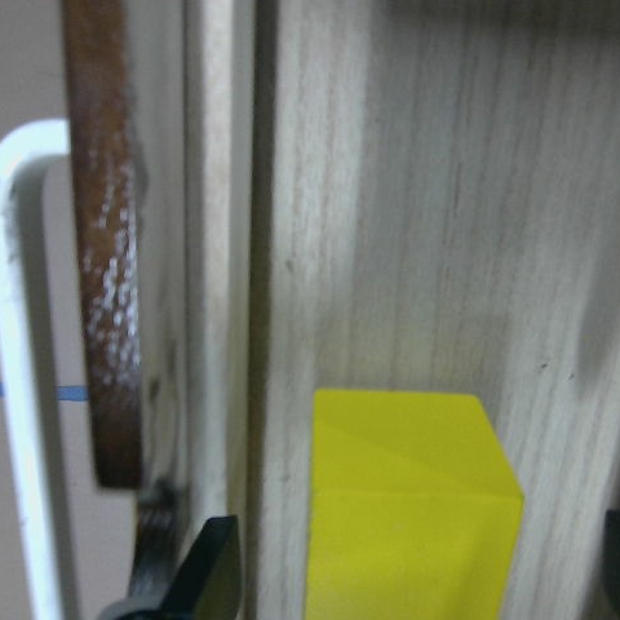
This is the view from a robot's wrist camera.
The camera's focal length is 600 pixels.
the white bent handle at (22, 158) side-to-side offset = Left 8.6 centimeters.
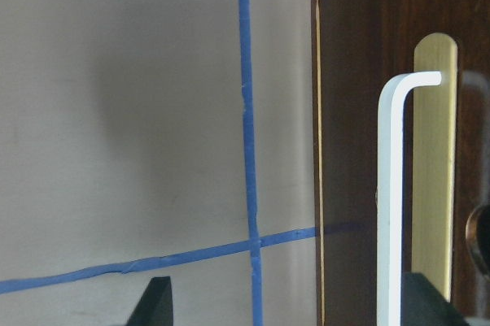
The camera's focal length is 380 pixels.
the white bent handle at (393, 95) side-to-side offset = Right 6.0 centimeters.
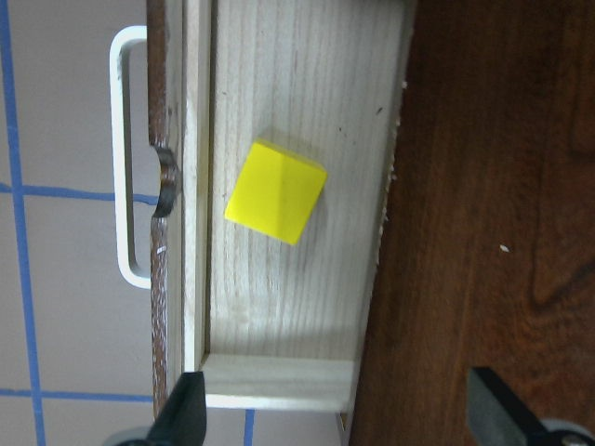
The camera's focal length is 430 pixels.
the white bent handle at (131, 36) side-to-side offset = Left 10.9 centimeters.
